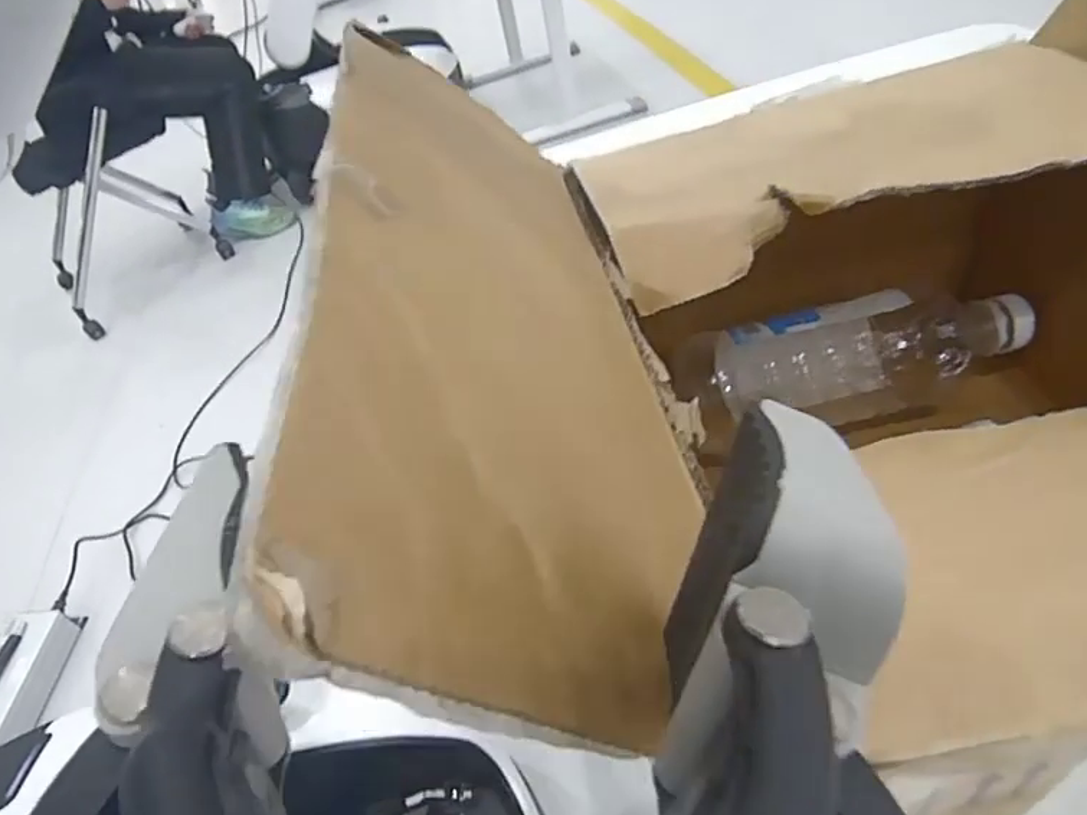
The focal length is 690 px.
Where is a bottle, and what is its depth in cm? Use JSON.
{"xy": [864, 357], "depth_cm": 35.3}
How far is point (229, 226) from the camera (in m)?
2.266
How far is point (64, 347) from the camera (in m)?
2.119
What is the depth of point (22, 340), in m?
2.237
